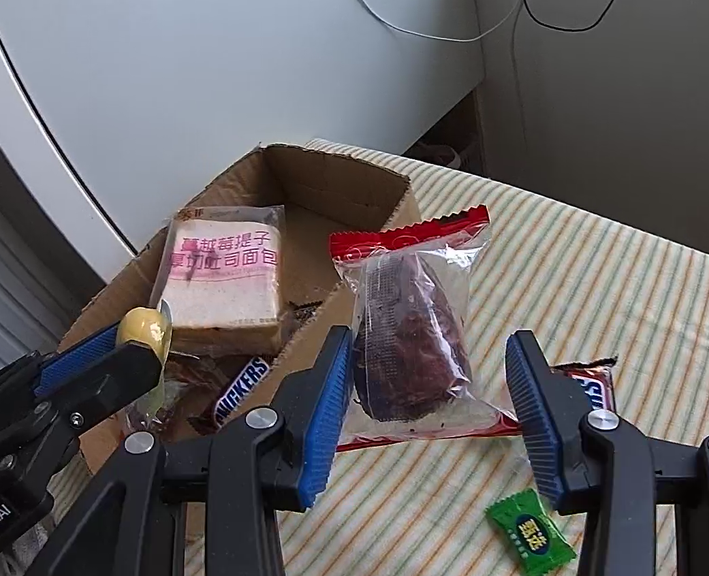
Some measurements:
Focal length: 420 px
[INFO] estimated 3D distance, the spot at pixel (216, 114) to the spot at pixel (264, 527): 381 mm
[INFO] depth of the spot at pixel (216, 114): 362 mm
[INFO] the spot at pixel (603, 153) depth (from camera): 570 mm
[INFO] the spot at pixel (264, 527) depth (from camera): 59 mm
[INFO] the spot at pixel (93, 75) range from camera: 259 mm
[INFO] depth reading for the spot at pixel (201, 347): 235 mm
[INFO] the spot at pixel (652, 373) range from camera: 184 mm
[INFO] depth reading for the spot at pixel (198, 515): 195 mm
